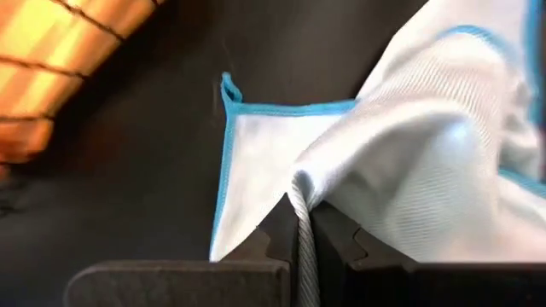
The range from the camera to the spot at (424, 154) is 12.6 centimetres.
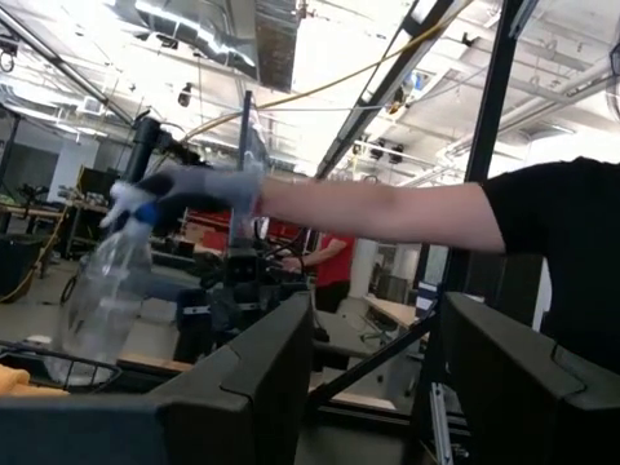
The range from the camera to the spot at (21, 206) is 511.1 centimetres.
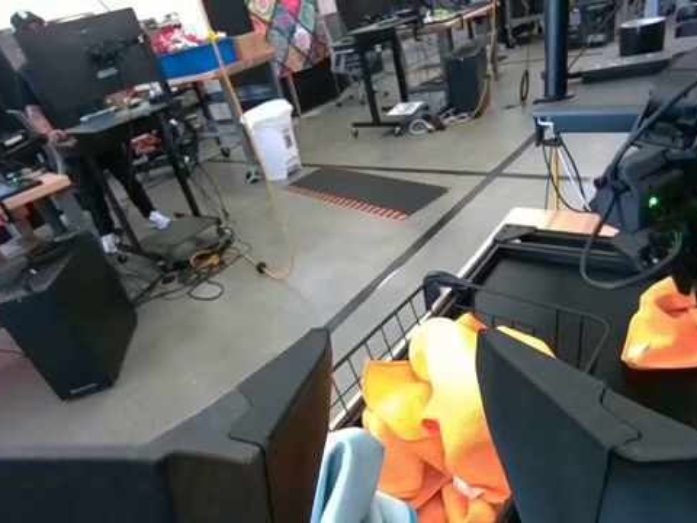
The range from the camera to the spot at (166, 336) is 255.1 centimetres.
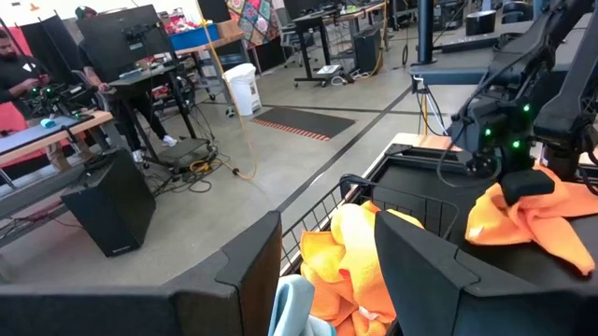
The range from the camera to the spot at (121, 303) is 3.5 centimetres.
